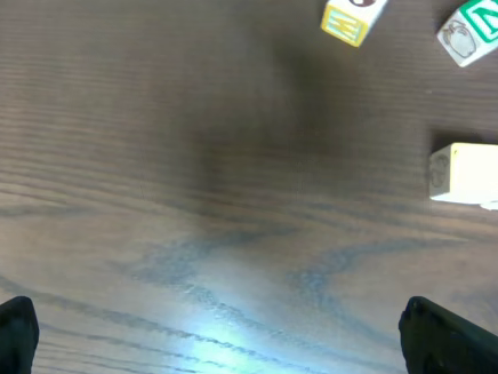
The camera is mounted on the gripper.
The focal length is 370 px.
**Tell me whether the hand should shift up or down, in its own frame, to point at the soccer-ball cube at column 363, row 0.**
Move the gripper up.

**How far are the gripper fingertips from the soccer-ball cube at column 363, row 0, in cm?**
It's 22.1 cm.

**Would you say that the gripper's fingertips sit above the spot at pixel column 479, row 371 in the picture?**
Yes.

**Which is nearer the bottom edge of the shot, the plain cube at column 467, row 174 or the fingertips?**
The fingertips are nearer the bottom of the shot than the plain cube at column 467, row 174.

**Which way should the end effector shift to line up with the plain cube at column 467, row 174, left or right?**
Right.

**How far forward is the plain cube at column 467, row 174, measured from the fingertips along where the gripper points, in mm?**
Still 119 mm.

